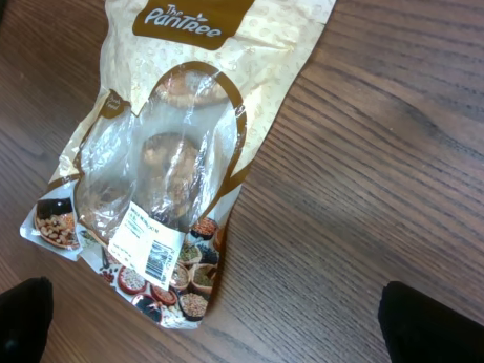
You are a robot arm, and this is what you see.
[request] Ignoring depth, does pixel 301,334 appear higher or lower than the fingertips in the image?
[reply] lower
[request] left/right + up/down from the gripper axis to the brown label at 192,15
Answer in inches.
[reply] 0.7 inches left / 2.9 inches up
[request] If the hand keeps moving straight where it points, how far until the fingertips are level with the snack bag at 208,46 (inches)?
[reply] 5.1 inches
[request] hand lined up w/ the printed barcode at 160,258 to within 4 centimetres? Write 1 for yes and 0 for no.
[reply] 0
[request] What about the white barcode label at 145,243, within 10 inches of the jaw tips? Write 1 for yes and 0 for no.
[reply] 1
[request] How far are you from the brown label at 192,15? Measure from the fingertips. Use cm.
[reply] 17.1 centimetres
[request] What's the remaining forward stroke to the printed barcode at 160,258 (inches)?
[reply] 3.6 inches
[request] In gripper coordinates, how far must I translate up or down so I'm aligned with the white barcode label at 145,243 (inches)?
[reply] 2.1 inches down
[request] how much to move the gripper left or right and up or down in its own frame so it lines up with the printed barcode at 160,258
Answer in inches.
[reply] 1.4 inches left / 2.3 inches down
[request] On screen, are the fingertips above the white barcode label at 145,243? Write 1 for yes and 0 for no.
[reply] 0
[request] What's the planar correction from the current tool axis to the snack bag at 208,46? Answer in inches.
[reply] 0.3 inches left / 2.2 inches up
